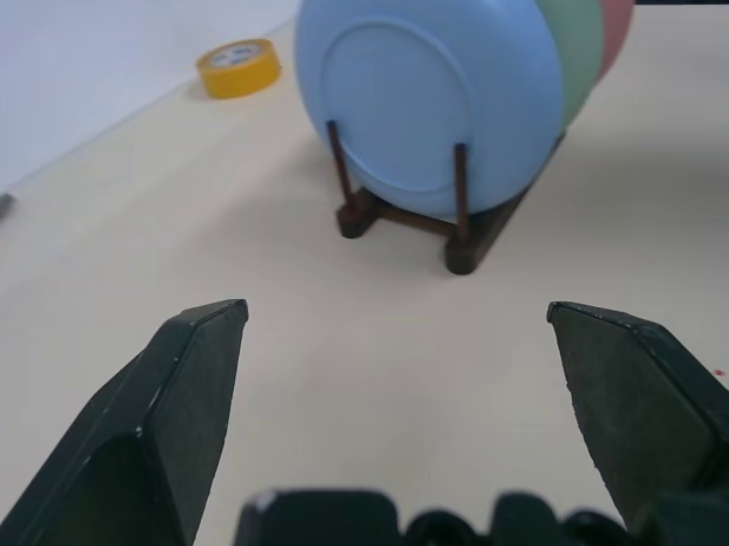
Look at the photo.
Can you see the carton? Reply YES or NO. NO
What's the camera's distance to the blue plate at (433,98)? 247 mm
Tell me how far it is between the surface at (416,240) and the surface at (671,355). 262 mm
